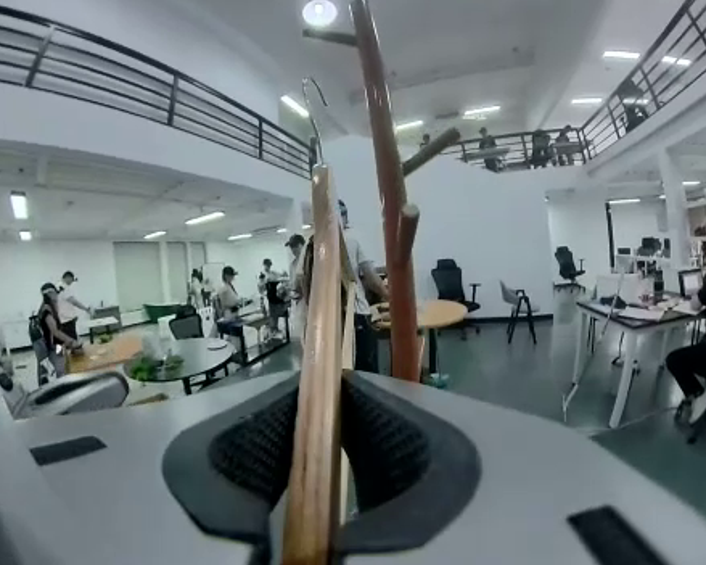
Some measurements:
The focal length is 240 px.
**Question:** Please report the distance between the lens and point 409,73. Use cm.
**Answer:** 511.5 cm

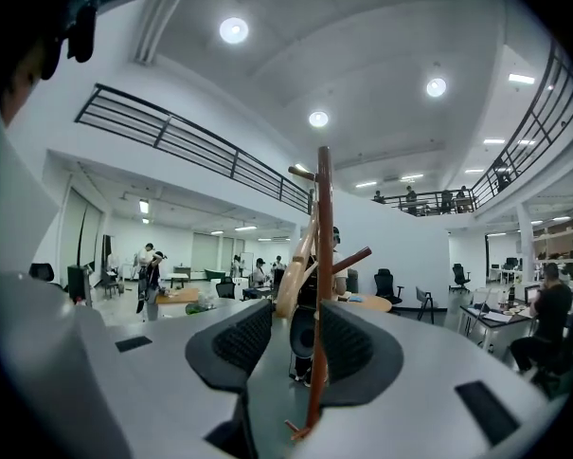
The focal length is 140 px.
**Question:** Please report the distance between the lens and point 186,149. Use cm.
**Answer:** 224.3 cm

